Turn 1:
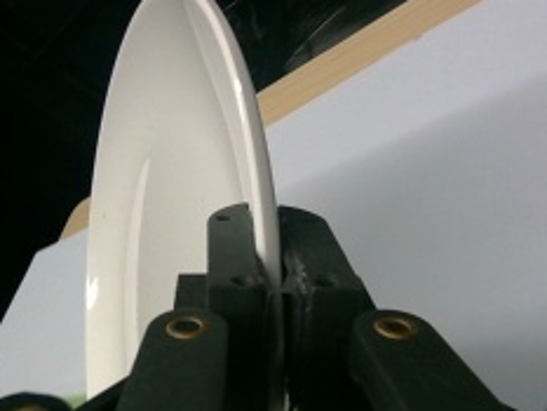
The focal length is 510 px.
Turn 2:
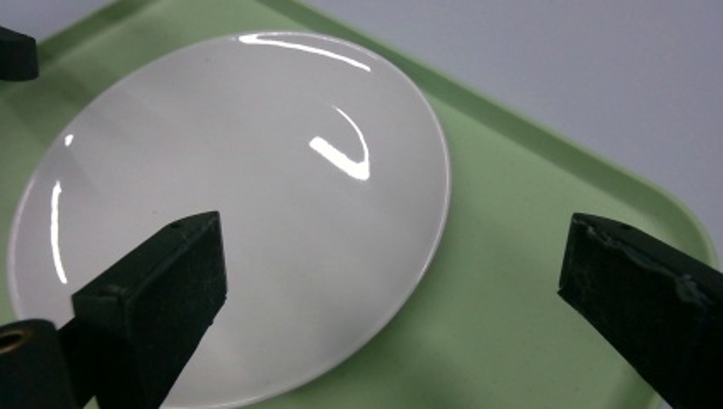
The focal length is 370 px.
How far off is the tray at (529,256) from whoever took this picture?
Around 15.6 centimetres.

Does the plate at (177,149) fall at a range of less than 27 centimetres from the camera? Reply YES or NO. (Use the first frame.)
YES

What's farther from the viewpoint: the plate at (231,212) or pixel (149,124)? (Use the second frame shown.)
pixel (149,124)

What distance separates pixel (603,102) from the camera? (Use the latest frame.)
It's roughly 20.2 centimetres from the lens.

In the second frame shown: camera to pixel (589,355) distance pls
13.5 centimetres.

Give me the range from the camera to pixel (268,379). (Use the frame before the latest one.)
Roughly 8.2 centimetres from the viewpoint.

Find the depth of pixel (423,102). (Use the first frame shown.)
Approximately 32.3 centimetres.

